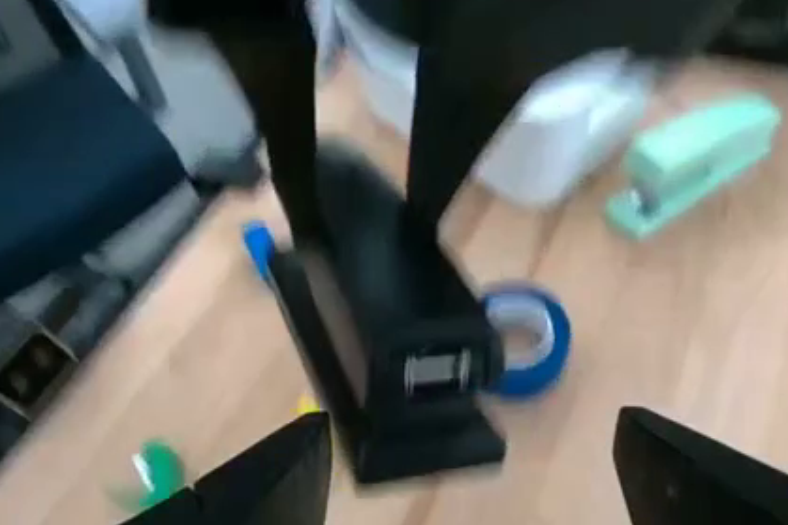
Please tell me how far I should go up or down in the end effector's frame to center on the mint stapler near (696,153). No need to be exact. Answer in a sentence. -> The gripper's vertical error to the mint stapler near (696,153), expressed in its own frame, is 0.03 m up.
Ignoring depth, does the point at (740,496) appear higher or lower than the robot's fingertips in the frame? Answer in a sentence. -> The point at (740,496) is lower in the frame.
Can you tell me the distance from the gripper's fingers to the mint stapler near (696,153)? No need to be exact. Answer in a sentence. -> The gap is 0.30 m.
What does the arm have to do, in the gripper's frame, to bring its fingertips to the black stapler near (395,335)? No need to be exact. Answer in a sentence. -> That's 0.01 m left, 0.01 m up and 0.02 m forward.
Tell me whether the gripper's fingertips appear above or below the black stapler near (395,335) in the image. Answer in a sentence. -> In the image, the gripper's fingertips are below the black stapler near (395,335).
